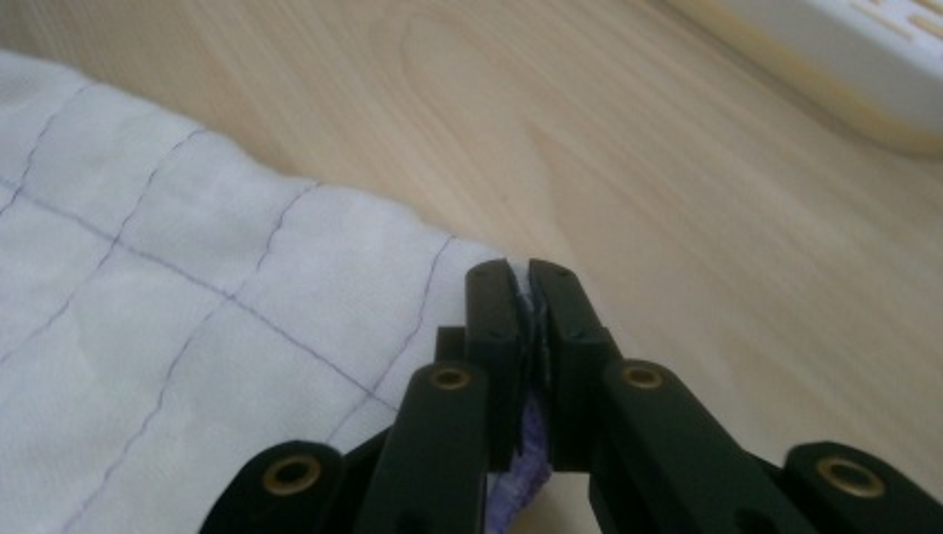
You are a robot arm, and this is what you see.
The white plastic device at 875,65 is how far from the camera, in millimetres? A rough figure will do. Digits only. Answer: 134
